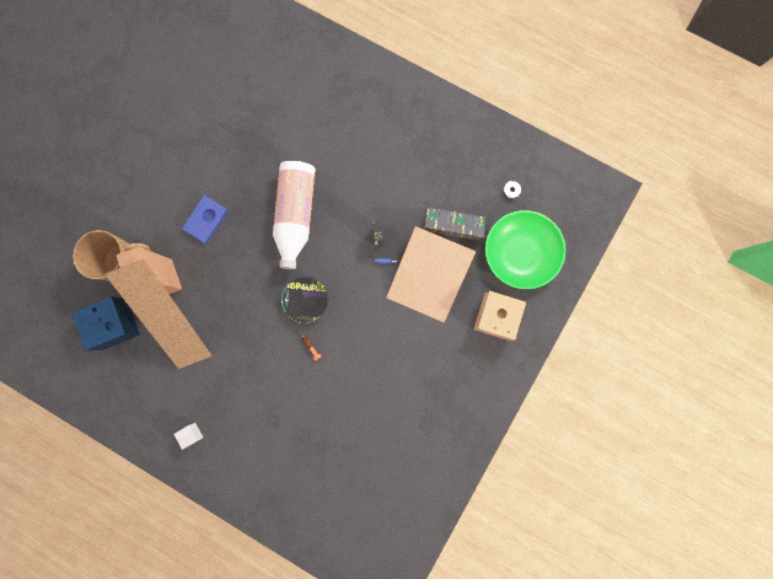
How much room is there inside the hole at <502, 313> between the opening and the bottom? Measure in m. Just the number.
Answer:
0.014
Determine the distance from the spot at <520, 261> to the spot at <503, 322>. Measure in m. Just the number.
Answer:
0.136
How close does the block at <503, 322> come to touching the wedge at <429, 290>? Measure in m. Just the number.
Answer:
0.048
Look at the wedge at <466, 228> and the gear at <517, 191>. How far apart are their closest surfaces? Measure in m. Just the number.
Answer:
0.054
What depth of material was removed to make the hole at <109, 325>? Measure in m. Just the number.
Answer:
0.007
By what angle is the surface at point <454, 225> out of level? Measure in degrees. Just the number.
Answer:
35
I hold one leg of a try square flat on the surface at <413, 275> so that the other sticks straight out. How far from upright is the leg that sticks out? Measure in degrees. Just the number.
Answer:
21
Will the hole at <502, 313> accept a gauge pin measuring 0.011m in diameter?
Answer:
Yes
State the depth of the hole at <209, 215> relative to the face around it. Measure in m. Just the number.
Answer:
0.010
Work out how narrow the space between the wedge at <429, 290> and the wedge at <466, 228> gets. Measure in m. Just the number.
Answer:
0.009
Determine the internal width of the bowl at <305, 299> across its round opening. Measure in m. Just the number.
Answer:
0.083
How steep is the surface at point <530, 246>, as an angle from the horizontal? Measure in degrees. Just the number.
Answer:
0
